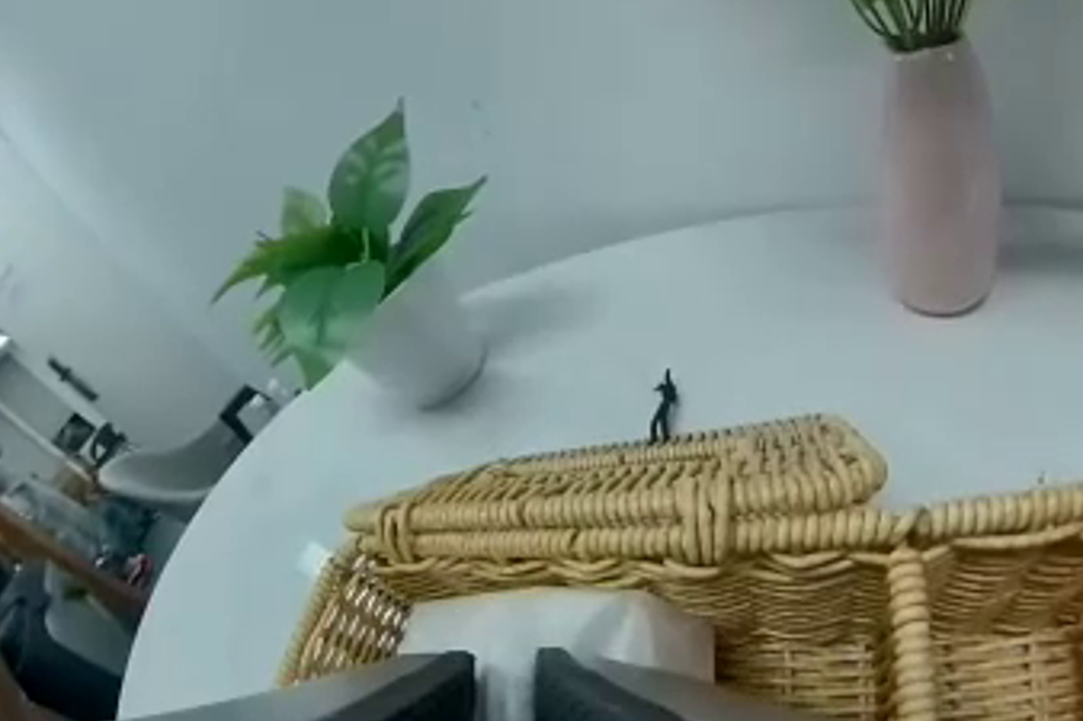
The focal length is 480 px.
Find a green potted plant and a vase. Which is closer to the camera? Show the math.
Green potted plant: at (360, 290), depth ~ 24.9 cm
Vase: at (418, 347), depth ~ 33.4 cm
Depths: 24.9 < 33.4
Answer: green potted plant
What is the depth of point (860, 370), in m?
0.204
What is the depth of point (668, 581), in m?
0.121
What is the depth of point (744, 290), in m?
0.280
